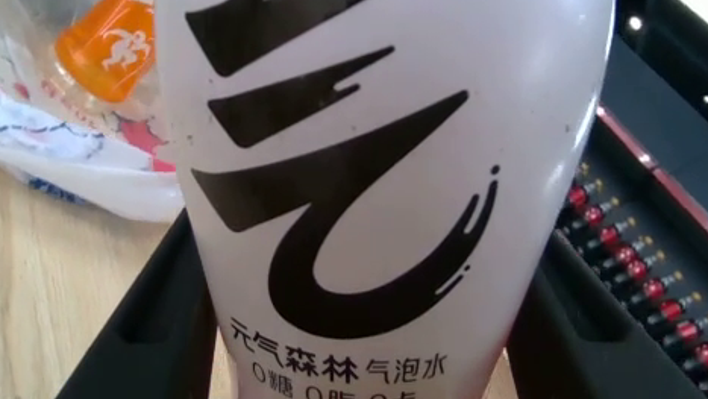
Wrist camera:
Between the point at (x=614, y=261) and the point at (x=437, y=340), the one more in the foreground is the point at (x=437, y=340).
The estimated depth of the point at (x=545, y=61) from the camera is 63 millimeters.
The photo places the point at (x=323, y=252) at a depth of 69 millimeters.
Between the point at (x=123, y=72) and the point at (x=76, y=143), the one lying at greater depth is the point at (x=123, y=72).
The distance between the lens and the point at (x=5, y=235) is 249 millimeters.
